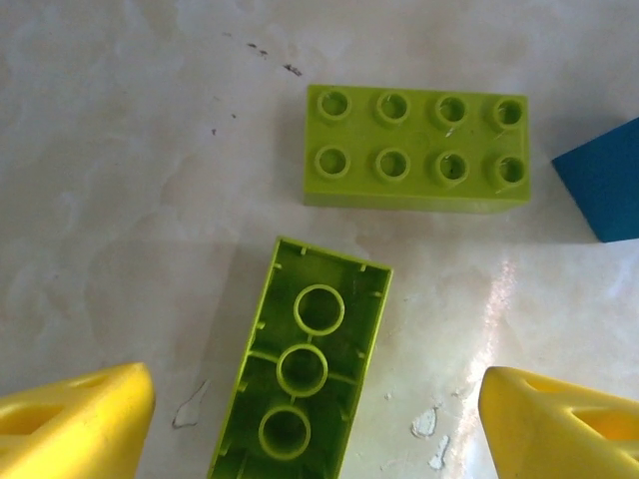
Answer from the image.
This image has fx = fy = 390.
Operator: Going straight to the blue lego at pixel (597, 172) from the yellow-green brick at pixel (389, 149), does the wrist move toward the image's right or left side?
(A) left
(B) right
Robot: (B) right
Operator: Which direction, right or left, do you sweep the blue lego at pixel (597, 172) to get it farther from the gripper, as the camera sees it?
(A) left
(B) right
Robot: (B) right
